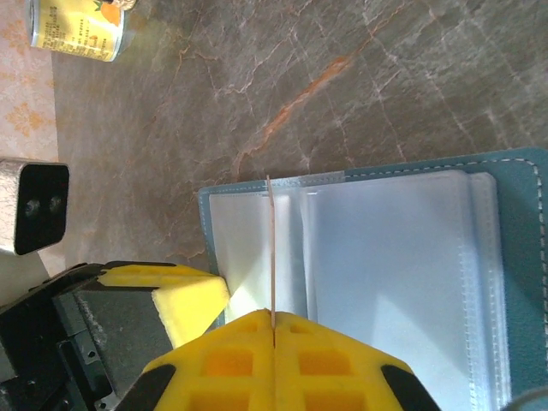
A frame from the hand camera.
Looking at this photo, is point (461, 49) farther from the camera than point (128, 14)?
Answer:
no
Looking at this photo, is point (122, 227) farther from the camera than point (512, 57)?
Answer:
yes
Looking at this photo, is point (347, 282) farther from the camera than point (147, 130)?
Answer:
no
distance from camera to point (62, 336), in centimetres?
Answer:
15.5
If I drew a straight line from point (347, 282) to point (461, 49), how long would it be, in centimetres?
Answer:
8.2
